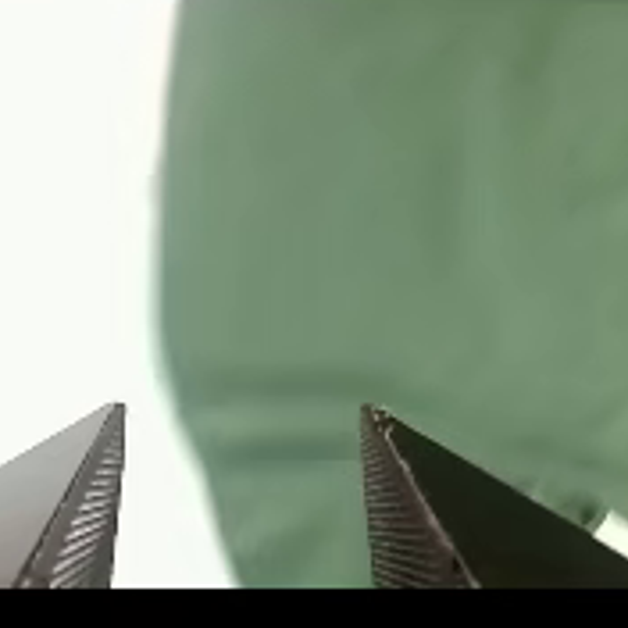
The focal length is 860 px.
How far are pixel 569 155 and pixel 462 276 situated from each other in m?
0.055

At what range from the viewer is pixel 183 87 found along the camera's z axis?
0.807 feet

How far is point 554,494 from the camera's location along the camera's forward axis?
404 millimetres

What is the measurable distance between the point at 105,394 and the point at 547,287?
0.169 meters

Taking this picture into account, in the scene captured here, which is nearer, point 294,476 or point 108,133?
point 108,133

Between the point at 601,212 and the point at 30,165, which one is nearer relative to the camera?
the point at 30,165

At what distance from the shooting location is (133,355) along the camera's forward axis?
0.293m

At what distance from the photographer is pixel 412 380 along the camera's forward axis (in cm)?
33.8

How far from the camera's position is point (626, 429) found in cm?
39.2

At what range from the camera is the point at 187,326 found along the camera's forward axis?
0.960ft

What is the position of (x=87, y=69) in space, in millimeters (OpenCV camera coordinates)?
(-63, -68, 235)

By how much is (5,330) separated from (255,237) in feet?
0.284

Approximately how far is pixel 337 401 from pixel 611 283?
4.54 inches

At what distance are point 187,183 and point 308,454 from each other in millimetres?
132

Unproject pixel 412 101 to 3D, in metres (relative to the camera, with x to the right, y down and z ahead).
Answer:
(0.031, -0.067, 0.271)

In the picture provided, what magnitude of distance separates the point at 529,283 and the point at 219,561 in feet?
0.567

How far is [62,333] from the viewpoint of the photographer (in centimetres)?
28.0

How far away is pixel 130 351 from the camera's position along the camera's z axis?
0.956 ft

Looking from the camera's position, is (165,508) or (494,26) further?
(165,508)

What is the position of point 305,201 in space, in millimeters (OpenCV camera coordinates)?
(-3, -37, 279)

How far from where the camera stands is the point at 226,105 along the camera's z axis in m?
0.253
